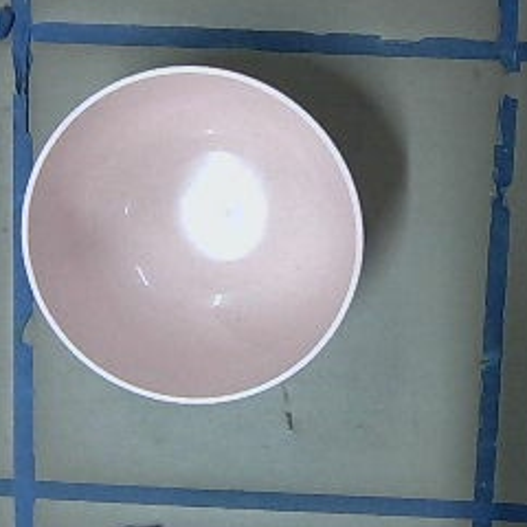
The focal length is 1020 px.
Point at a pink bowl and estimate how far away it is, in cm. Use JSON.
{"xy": [196, 236], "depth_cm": 51.0}
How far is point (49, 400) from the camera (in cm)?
52.9
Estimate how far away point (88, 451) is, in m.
0.53
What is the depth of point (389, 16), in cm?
49.6
